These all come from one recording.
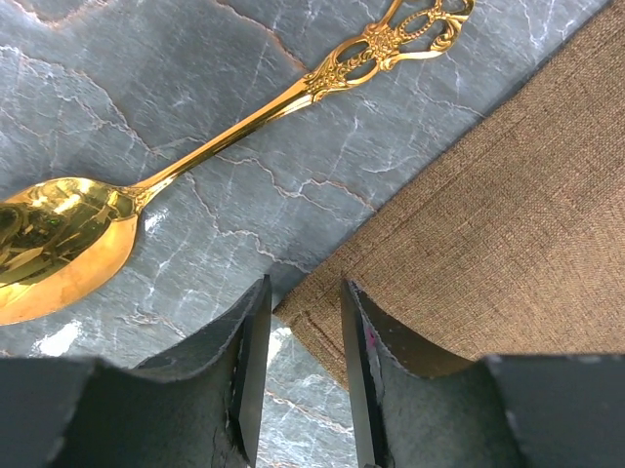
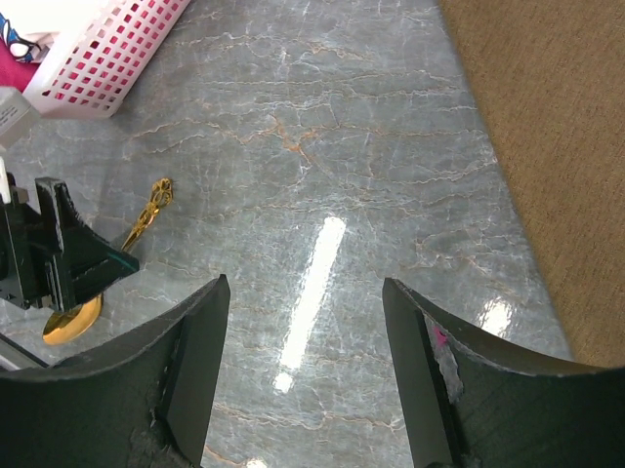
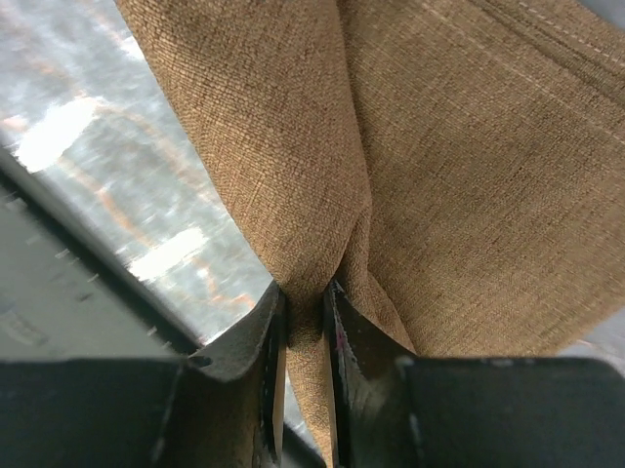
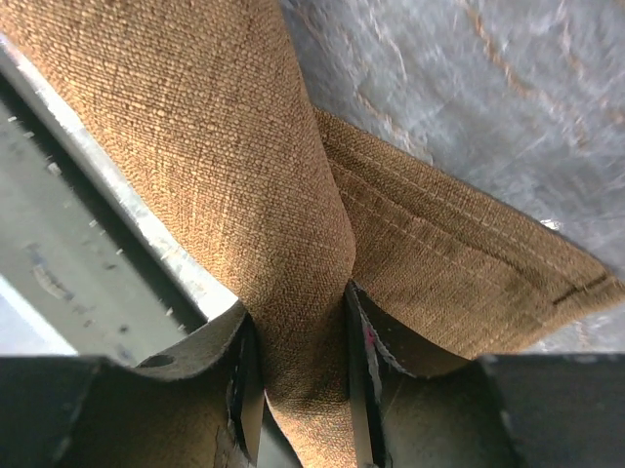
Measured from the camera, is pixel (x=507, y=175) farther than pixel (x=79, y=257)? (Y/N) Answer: N
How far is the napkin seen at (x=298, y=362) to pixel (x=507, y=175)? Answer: 8.3 cm
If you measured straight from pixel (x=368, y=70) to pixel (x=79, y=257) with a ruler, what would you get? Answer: 18.1 cm
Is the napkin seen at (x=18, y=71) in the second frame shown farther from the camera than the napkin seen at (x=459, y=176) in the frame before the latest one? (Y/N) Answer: Y
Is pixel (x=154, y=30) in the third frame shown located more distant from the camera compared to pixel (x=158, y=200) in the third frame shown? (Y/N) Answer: N
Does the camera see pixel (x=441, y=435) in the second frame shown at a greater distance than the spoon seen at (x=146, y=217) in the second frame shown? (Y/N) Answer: N
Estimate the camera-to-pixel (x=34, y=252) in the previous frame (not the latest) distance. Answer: 19.1 cm
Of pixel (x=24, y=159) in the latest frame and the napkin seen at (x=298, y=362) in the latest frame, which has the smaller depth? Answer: the napkin seen at (x=298, y=362) in the latest frame
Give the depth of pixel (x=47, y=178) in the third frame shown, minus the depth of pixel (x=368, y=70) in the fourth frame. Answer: 6.0 cm
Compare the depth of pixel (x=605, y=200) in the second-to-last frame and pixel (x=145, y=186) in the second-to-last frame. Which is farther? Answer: pixel (x=145, y=186) in the second-to-last frame
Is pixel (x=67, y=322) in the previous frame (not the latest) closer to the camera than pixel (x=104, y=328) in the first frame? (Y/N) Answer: N
